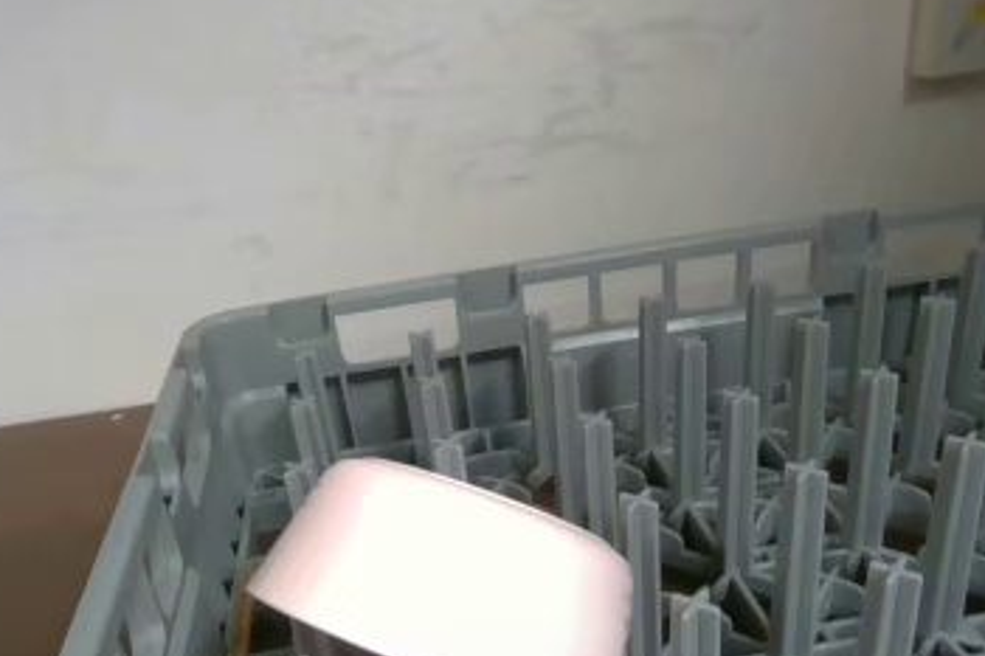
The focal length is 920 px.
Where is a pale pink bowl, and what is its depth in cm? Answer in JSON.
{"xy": [448, 578], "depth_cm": 23.5}
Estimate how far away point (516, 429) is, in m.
0.495
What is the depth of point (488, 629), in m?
0.231
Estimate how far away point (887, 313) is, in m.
0.460
